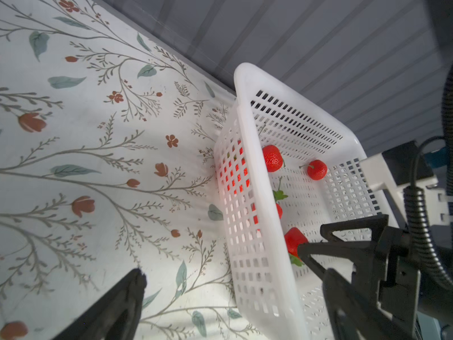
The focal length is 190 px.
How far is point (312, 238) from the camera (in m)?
0.335
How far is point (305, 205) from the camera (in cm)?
35.9
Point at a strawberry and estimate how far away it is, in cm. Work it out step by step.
Position in the image: (271, 152)
Endpoints: (270, 145), (276, 170)
Apparent span = √((276 - 270)² + (170 - 145)²) = 26 px
Real span ≈ 3.6 cm
Distance = focal length × real span / apparent span = 190 × 3.6 / 26 = 26.3 cm
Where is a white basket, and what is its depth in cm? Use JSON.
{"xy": [280, 302], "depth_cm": 11.5}
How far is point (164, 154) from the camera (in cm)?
21.6
